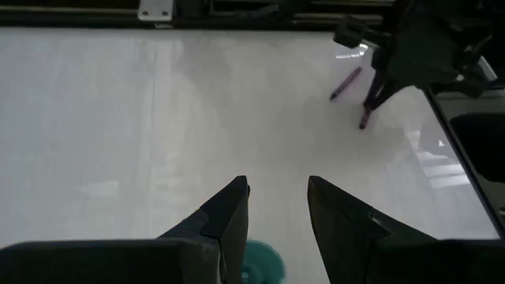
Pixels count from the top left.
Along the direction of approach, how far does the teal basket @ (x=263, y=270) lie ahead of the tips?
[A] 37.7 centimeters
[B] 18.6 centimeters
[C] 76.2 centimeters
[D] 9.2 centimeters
D

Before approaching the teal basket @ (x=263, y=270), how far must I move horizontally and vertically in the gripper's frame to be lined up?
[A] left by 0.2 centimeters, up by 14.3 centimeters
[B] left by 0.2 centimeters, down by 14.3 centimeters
B

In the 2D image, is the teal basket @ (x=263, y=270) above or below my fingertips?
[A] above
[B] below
B

